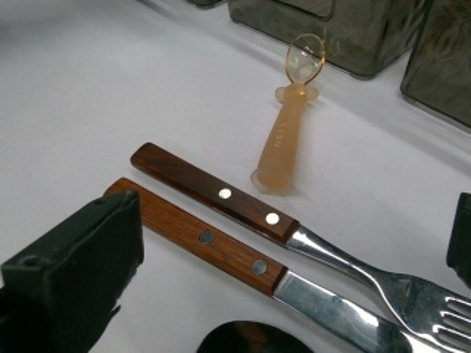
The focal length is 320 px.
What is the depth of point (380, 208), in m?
0.153
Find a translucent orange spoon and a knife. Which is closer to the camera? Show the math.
Translucent orange spoon: pixel (271, 177), depth ≈ 15.7 cm
Knife: pixel (367, 330), depth ≈ 11.6 cm
Compare the depths: 11.6 < 15.7
Answer: knife
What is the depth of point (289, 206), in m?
0.157
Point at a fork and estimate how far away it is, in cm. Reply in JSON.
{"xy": [445, 318], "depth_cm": 11.8}
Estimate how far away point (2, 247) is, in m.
0.153
